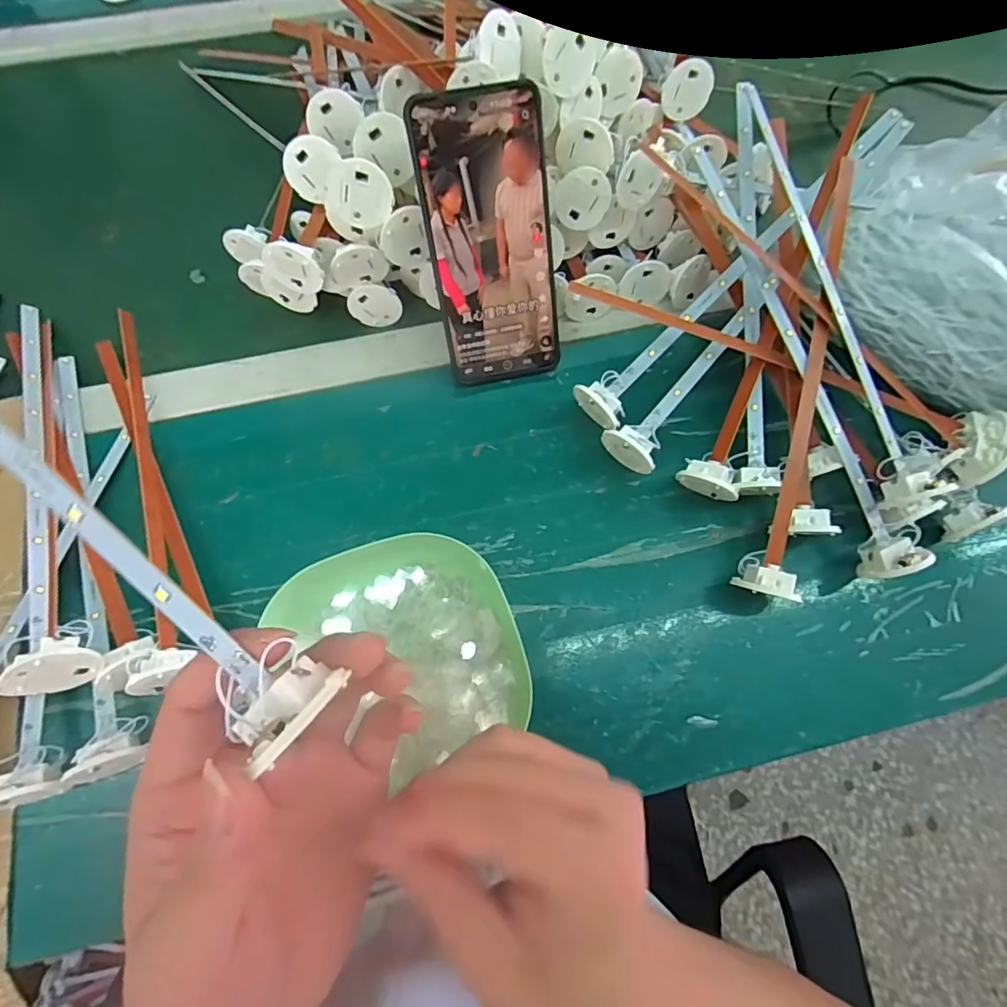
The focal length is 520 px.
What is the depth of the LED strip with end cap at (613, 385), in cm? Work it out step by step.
Opposite edges: (896, 110), (592, 421)
Real size across the line of sight ≈ 29.7 cm
Size in pixels = √((896 − 592)² + (421 − 110)²) = 435 px
Distance from the camera = focal length × real size ÷ size in pixels = 520 × 29.7 ÷ 435 = 35.5 cm
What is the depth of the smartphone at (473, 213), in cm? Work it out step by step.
Opposite edges: (468, 86), (519, 379)
Real size across the line of sight ≈ 18.8 cm
Size in pixels = √((519 − 468)² + (379 − 86)²) = 297 px
Distance from the camera = focal length × real size ÷ size in pixels = 520 × 18.8 ÷ 297 = 32.9 cm
